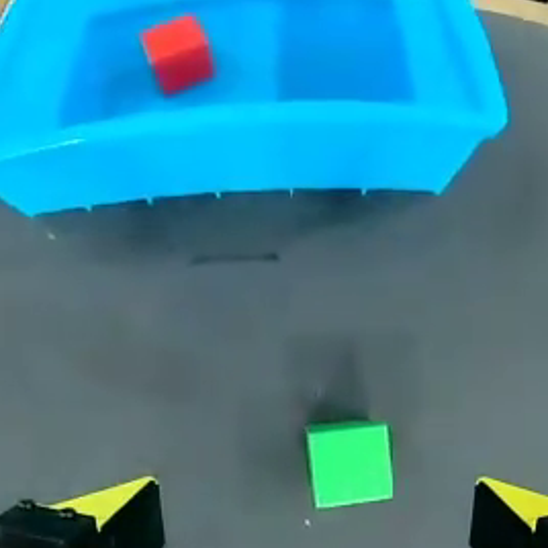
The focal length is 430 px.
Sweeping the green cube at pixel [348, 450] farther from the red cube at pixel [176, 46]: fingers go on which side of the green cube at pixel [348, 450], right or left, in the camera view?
left
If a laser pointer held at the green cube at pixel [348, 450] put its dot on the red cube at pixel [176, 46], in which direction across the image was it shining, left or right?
left
